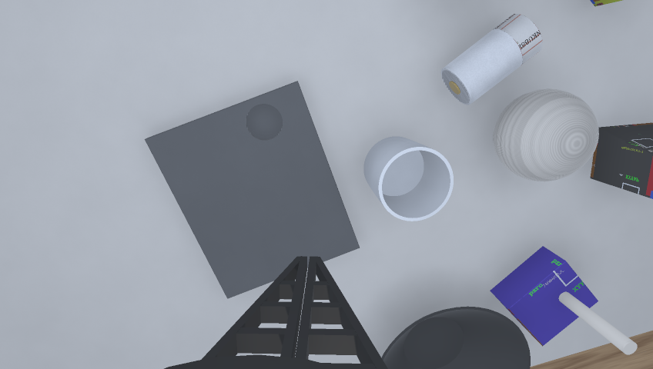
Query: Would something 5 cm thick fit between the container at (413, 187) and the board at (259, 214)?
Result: no
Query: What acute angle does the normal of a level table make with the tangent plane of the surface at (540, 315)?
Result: 90°
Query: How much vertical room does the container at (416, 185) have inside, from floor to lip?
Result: 5 cm
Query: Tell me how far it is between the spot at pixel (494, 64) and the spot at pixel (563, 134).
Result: 6 cm
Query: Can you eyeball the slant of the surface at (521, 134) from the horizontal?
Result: 61°
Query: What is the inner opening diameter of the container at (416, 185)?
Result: 5 cm
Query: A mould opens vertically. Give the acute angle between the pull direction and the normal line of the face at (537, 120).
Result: 50°
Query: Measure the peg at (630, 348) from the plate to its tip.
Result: 6 cm
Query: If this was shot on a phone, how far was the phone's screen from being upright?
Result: 73°
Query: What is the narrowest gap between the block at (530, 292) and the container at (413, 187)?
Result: 13 cm
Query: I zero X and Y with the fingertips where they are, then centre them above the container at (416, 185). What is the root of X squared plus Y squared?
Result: 8 cm
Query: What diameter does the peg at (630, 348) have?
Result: 1 cm
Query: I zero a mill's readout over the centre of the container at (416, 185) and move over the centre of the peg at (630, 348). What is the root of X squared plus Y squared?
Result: 18 cm
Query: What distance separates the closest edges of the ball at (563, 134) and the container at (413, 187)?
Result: 5 cm
